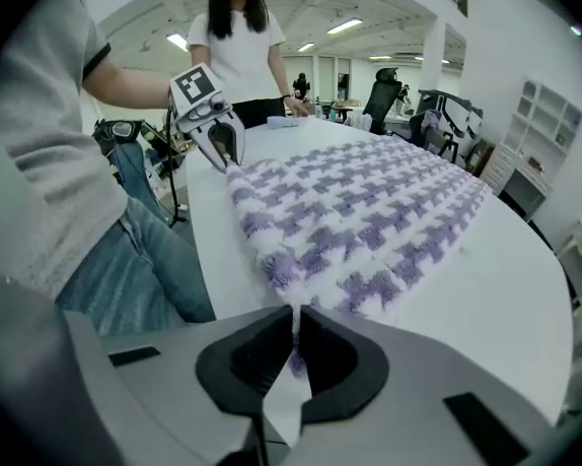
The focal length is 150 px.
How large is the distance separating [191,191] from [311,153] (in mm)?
285

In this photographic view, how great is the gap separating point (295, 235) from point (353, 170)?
18.3 centimetres

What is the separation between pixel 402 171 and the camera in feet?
0.841

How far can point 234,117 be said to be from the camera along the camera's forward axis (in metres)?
0.241

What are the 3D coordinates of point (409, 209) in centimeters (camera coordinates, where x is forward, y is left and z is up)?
(18.5, -16.9, 3.3)

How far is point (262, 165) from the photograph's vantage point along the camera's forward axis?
31.0 centimetres

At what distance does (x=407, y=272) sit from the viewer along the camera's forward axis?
0.433 feet

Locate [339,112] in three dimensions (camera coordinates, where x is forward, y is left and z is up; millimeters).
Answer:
(1550, -585, 1502)

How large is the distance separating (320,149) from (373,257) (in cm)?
29.5

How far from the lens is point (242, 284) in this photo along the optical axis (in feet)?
0.515

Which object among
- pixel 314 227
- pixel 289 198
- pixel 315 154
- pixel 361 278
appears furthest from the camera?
pixel 315 154

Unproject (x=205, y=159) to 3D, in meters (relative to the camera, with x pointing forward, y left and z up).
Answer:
(0.422, 0.271, 0.228)

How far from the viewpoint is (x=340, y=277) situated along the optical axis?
140 mm

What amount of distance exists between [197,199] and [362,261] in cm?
30.5

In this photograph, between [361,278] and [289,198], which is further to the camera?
[289,198]

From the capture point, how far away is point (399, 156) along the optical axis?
0.990 feet

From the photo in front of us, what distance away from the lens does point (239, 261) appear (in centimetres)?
17.6

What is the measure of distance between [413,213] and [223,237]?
0.269m

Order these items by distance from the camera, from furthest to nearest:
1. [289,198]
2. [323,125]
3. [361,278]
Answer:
[323,125]
[289,198]
[361,278]

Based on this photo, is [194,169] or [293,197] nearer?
[293,197]

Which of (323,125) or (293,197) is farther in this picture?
(323,125)

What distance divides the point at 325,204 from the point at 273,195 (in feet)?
0.280

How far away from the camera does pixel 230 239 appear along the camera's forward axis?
200 millimetres
